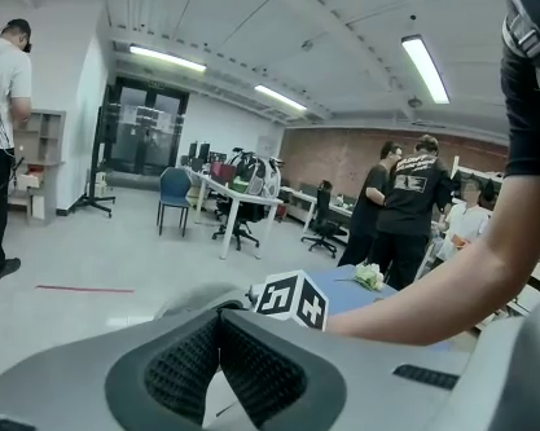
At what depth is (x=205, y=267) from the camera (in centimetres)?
187.3

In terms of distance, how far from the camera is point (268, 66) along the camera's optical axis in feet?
10.283

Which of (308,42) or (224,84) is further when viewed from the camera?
(224,84)

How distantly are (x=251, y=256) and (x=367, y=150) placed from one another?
347.7 centimetres

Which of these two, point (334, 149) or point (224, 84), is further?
point (334, 149)

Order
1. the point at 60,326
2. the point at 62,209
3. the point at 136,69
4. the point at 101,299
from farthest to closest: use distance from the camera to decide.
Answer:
the point at 136,69, the point at 62,209, the point at 101,299, the point at 60,326

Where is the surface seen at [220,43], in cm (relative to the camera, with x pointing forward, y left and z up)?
(247.7, 61.7, 277.3)

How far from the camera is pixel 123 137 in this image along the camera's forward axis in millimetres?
3762

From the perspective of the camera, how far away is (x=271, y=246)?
121.04 inches

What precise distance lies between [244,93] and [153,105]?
2.311 m

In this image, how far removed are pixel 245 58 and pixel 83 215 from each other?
3.684m

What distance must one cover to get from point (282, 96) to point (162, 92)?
305.7cm

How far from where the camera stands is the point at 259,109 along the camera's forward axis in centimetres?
508.8

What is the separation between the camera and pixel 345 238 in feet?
14.527

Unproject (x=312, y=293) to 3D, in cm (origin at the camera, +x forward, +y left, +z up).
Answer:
(24.4, -5.6, -9.7)

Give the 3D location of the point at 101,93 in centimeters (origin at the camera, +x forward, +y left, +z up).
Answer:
(230.6, 284.4, 225.1)

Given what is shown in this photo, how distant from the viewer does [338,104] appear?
4162 mm

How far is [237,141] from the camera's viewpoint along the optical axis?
5.378 meters

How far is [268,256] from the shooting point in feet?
8.726

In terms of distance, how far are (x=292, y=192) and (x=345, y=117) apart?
7.381 feet

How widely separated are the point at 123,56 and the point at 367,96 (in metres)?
4.755

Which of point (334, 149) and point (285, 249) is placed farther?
point (334, 149)

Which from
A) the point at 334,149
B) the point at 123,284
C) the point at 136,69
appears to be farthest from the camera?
the point at 334,149
